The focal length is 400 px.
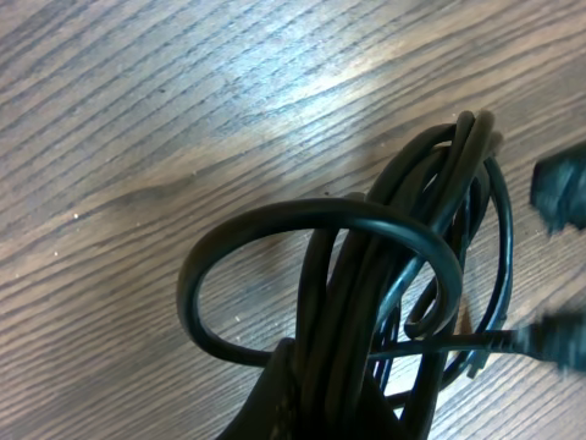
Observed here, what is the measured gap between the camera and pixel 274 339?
207 millimetres

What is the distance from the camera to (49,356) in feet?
0.640

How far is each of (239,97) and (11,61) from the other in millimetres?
93

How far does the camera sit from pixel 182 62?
0.589 ft

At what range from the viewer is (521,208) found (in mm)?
211

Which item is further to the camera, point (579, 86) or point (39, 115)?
point (579, 86)

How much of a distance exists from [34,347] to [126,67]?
13.5 cm

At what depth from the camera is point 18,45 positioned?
0.563ft

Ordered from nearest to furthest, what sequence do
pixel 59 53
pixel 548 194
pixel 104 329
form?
pixel 548 194 → pixel 59 53 → pixel 104 329

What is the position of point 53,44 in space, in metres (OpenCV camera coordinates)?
(-0.100, -0.073, 0.173)

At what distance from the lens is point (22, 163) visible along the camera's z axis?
179 mm

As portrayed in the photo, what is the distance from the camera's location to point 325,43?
0.185m

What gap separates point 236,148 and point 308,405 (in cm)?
14.0

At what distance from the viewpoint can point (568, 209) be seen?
8.2cm

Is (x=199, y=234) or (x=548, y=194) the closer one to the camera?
(x=548, y=194)

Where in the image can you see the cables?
[423, 208]

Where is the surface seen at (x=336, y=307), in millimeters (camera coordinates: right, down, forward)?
(8, 15, 68)
